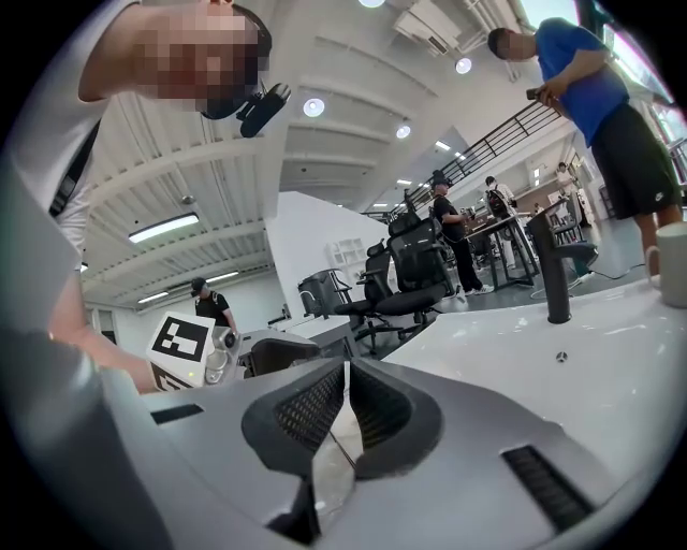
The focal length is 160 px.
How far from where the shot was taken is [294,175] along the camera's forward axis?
5930 mm

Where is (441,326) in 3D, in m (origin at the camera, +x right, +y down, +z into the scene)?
(0.252, 0.137, 0.388)

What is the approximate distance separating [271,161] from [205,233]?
2.20 m

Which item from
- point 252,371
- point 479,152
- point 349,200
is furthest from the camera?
point 349,200

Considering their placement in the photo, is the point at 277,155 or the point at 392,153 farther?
the point at 392,153

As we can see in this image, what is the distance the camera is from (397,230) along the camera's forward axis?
1.53 meters

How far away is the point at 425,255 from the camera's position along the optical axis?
4.367 feet

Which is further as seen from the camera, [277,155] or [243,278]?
[243,278]

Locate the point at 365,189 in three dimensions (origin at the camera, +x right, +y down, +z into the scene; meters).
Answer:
(0.939, -4.609, 8.077)

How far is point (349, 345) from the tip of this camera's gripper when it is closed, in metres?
1.01

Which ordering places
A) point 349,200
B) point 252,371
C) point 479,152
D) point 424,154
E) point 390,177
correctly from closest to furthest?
point 252,371, point 479,152, point 424,154, point 390,177, point 349,200

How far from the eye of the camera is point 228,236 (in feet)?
9.09

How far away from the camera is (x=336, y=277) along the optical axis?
2651 mm

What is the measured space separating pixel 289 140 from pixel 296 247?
4221mm

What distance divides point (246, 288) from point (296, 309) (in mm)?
2965

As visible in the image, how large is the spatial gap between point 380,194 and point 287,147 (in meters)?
4.96

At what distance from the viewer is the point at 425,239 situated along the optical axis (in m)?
1.32

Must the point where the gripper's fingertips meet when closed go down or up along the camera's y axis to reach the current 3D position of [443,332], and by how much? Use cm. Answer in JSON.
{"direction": "down", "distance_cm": 9.3}

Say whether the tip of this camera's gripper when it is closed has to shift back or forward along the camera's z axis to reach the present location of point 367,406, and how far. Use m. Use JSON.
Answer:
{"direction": "back", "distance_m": 0.032}

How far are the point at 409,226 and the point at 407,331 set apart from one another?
987mm

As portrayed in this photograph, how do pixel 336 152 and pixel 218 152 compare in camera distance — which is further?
pixel 336 152

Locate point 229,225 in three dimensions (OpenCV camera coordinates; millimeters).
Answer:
(-2364, -994, 2708)

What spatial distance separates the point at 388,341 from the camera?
5.502 feet

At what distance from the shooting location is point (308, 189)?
22.425 ft

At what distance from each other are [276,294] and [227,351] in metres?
5.30

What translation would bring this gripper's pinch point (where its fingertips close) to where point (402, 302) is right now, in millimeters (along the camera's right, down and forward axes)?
(382, 138, 974)

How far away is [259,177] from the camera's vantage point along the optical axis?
1933 mm
